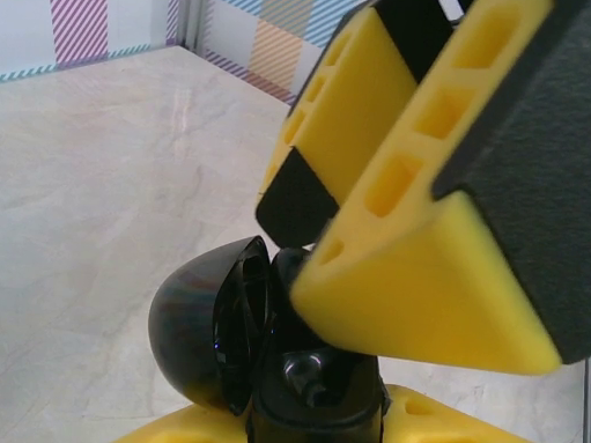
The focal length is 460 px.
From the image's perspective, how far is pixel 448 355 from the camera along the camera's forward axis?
0.220ft

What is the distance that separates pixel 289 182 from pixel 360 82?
0.030 m

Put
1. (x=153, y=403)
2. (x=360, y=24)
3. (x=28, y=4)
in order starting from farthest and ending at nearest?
(x=28, y=4)
(x=153, y=403)
(x=360, y=24)

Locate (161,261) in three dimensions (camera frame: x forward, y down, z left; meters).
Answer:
(0.400, 0.035, 0.117)

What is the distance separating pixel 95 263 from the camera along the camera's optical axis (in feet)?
1.246

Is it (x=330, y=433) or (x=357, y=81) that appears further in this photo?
(x=357, y=81)

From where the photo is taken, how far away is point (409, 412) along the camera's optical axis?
74mm

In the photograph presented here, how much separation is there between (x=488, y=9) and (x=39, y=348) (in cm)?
33.9

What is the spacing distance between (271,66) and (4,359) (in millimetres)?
621

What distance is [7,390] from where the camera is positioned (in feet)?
0.934

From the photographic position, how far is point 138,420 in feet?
0.953

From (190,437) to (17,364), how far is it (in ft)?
0.959

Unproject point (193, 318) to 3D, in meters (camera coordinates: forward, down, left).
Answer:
(0.064, 0.014, 0.014)

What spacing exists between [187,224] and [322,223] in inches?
13.43

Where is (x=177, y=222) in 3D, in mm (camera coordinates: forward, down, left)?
(443, 1, 113)

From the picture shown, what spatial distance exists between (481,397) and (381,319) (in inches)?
14.46

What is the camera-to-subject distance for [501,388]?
388mm

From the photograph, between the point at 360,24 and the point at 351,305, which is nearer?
the point at 351,305

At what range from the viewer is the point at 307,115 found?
11.6 cm

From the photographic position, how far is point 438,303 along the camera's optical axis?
2.37 inches

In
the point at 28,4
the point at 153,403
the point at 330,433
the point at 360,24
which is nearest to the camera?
the point at 330,433

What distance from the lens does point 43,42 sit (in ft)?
1.976

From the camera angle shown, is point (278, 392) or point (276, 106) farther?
point (276, 106)
